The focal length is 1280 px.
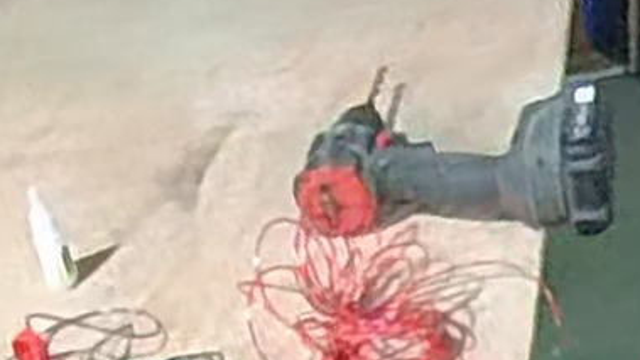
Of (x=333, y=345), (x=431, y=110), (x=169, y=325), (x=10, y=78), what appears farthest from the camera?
(x=10, y=78)

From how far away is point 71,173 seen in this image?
3.794ft

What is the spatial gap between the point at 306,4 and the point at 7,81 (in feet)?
1.169

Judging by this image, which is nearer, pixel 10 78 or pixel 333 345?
pixel 333 345

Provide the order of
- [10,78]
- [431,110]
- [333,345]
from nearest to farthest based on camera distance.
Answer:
[333,345] → [431,110] → [10,78]

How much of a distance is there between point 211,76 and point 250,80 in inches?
2.11

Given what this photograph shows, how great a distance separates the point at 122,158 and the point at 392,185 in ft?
1.067

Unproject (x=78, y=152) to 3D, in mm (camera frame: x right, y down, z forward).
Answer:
(-220, -25, 1202)

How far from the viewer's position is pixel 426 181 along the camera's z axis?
97.7 cm

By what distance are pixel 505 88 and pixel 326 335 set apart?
422mm

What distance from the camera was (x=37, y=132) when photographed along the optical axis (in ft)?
4.311

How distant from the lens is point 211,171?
1.139m

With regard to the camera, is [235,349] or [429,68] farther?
[429,68]

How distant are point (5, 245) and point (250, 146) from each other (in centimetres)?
22.8

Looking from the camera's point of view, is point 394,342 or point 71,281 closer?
point 394,342

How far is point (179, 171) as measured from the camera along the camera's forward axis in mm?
1152

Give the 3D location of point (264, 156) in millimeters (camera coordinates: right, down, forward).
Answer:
(-49, -21, 1143)

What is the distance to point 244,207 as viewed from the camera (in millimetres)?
1068

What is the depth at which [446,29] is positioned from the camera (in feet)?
4.343

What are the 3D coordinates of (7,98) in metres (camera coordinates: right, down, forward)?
(-0.329, -0.086, 1.395)

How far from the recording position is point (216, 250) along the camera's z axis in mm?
1018

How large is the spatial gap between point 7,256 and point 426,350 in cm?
41.3

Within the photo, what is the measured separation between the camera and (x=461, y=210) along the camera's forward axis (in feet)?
3.231
